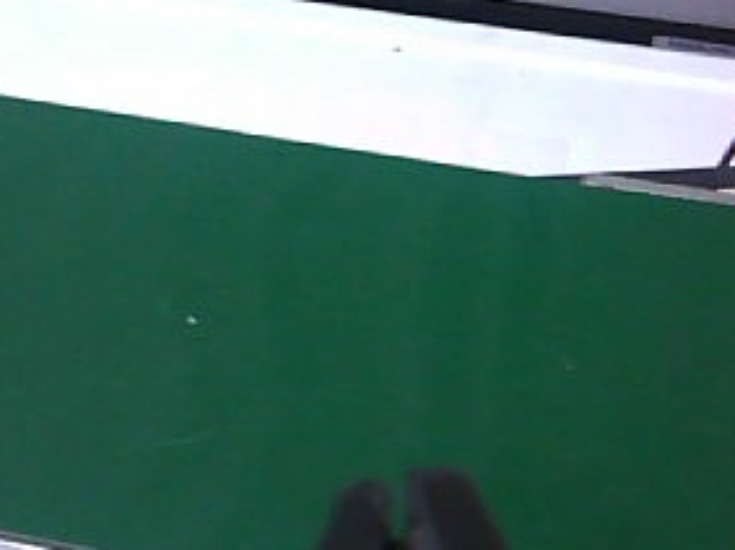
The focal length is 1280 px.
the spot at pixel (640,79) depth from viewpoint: 52.3 centimeters.
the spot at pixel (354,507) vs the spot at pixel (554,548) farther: The spot at pixel (554,548).
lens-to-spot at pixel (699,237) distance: 36.6 centimeters.
